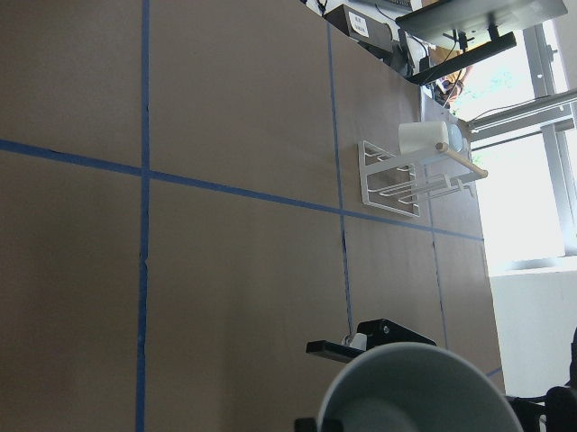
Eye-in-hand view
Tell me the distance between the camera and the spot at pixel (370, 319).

786 mm

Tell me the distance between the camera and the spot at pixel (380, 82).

990 mm

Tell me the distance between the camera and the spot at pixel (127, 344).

435 mm

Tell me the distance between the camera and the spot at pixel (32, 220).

388 mm

